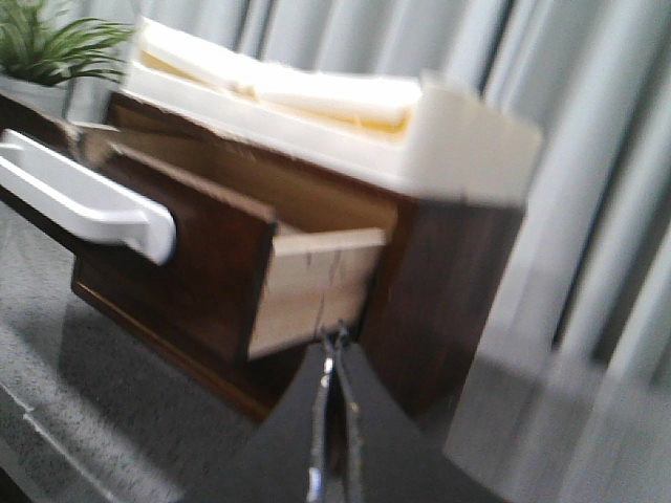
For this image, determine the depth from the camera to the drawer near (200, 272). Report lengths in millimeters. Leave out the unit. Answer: 260
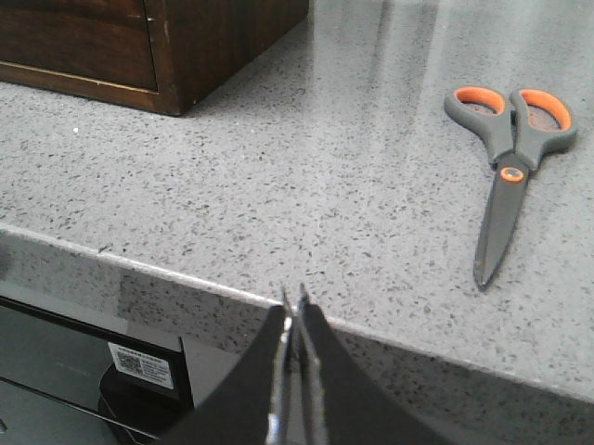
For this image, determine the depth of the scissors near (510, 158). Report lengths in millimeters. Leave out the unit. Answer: 251
